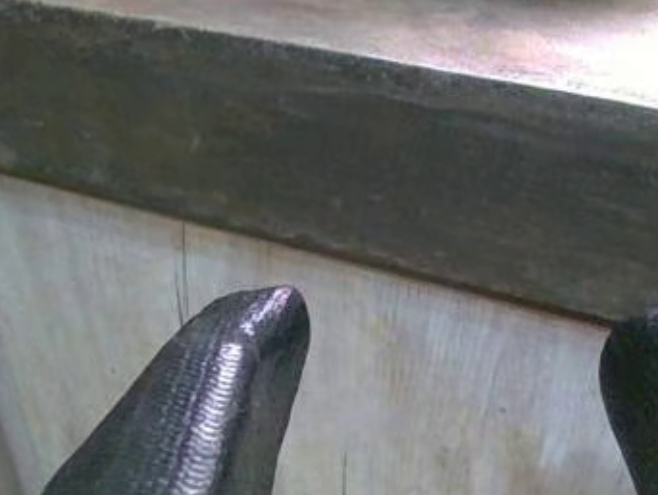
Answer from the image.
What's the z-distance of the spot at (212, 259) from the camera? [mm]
approx. 333 mm

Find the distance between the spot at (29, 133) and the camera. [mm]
approx. 321 mm

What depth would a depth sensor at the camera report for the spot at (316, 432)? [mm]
approx. 369 mm

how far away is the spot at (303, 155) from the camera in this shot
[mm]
approx. 269 mm

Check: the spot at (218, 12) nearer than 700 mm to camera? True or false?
true

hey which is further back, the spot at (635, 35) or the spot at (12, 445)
the spot at (12, 445)

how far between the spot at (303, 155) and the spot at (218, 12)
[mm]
approx. 61 mm

